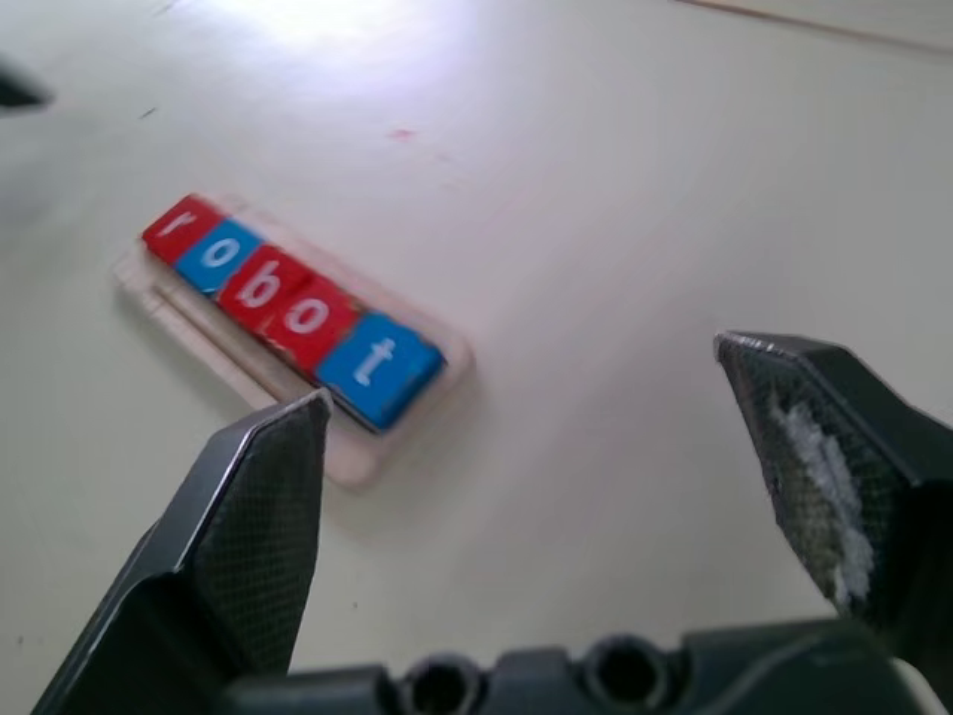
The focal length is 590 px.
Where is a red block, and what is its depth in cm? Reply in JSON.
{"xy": [194, 216], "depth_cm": 22.8}
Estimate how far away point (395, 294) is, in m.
0.198
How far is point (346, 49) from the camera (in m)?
0.290
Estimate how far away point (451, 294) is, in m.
0.194
